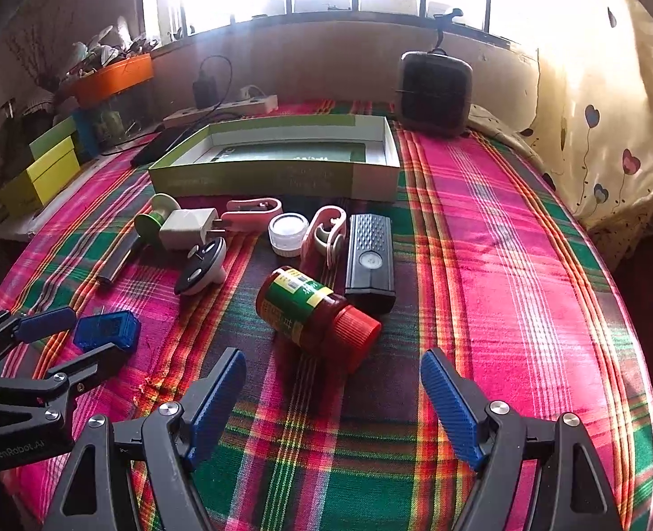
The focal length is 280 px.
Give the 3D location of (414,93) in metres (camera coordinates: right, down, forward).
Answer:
(0.130, -0.261, 0.342)

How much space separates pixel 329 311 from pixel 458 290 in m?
0.093

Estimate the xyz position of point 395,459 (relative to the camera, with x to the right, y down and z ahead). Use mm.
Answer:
(30, 84, 96)

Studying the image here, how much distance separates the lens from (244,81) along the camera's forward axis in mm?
520

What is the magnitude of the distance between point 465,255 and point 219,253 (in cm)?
16.7

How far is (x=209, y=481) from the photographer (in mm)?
88

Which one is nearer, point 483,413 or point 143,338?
point 483,413

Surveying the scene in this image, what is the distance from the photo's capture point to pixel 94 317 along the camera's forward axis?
0.132m

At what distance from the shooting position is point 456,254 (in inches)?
7.24

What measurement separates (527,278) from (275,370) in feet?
0.605

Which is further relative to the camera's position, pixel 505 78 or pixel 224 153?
pixel 505 78

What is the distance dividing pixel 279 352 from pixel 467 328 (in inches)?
4.21

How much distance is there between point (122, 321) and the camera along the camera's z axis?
0.134 meters

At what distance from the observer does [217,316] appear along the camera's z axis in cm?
15.3

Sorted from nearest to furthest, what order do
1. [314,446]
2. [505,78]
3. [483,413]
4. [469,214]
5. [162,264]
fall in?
[483,413], [314,446], [162,264], [469,214], [505,78]

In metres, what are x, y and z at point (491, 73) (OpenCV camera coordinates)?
(0.349, -0.418, 0.405)

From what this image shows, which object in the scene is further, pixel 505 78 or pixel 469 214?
pixel 505 78

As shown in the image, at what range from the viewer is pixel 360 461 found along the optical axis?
0.097 meters

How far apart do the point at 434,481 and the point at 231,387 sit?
0.318ft

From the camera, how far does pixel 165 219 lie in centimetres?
19.5

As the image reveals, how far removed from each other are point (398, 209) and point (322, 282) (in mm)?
100

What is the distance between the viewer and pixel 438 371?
0.093 meters

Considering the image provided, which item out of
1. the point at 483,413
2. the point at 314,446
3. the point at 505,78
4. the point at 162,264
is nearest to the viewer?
the point at 483,413
